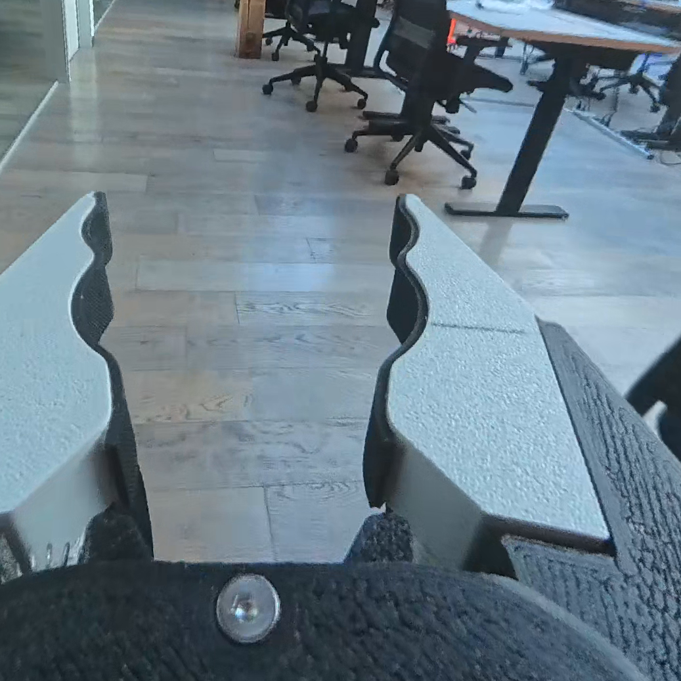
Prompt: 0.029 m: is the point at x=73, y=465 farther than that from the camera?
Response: yes

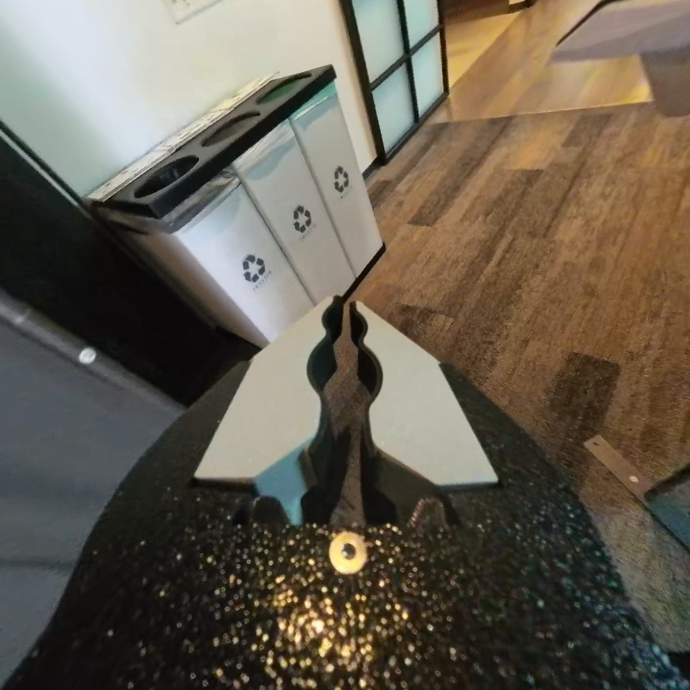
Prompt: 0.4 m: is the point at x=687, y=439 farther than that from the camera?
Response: yes

